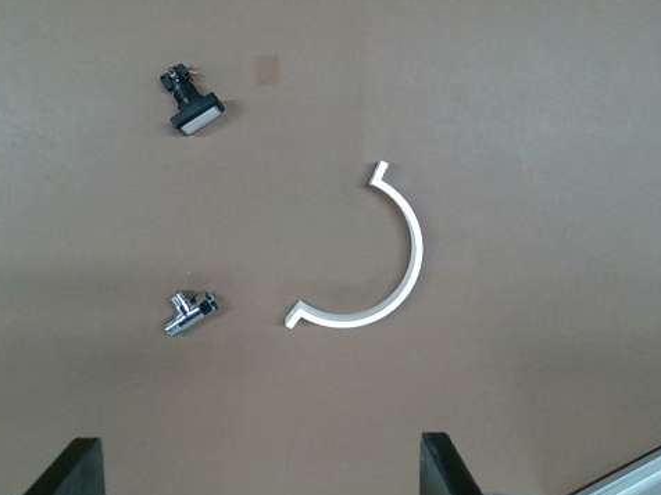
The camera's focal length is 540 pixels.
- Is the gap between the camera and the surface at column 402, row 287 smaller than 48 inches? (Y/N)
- Y.
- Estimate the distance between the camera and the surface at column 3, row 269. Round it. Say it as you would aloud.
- Twenty-two inches.
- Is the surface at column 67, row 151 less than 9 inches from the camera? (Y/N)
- N.
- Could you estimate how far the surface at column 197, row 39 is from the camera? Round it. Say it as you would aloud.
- Twenty-one inches.
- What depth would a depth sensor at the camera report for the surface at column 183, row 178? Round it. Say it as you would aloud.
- Twenty-one inches.
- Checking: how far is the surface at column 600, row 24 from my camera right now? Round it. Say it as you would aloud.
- Twenty-two inches.
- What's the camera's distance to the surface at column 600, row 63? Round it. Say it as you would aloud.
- Twenty-two inches.
